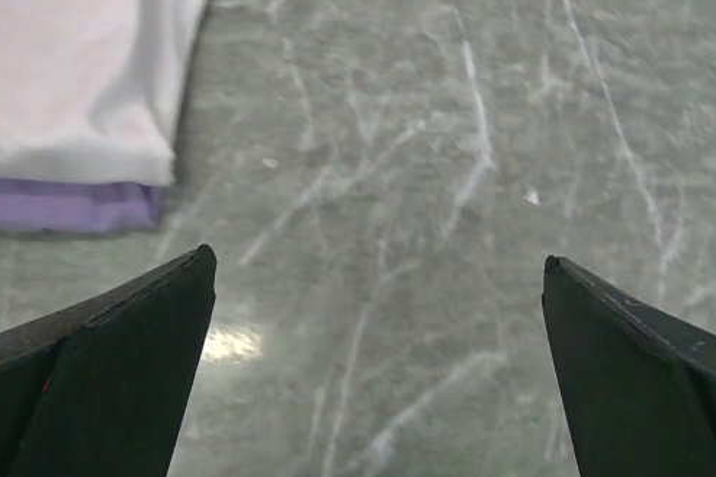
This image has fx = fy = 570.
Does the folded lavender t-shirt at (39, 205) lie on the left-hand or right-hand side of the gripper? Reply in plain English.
Left, as far as I can tell.
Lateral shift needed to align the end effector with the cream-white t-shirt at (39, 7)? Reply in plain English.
Something like 6.9 in left.
